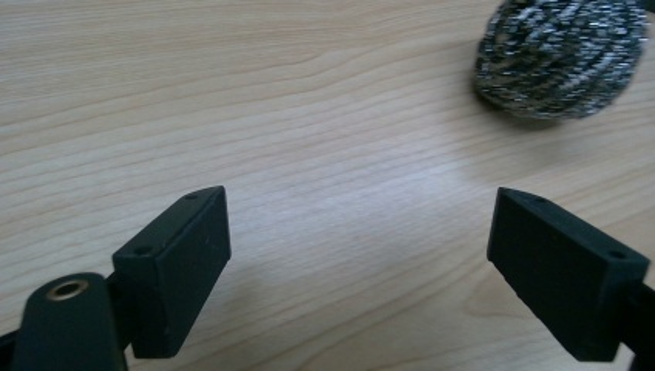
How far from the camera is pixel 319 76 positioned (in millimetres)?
161

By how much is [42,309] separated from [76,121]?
0.364 feet

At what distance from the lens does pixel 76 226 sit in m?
0.118

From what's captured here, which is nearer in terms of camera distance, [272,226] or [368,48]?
[272,226]

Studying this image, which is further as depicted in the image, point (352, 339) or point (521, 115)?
point (521, 115)

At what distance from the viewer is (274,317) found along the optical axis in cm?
11.0

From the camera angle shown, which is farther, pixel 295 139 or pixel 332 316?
pixel 295 139

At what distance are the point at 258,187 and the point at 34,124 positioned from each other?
0.315 ft

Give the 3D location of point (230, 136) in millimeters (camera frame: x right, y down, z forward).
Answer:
(-41, -21, 141)

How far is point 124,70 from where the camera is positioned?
15.3 centimetres

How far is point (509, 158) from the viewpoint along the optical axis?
0.148 metres

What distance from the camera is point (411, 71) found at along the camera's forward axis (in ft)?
0.551

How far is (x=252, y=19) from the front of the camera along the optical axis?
0.176 meters

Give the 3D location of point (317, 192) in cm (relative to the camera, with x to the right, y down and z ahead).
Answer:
(-0.4, 0.3, 13.2)

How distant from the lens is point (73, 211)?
12.0 centimetres

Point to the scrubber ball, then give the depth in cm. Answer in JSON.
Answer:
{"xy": [559, 59], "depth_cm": 12.3}

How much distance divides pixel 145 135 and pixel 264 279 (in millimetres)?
79

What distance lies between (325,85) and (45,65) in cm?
12.6
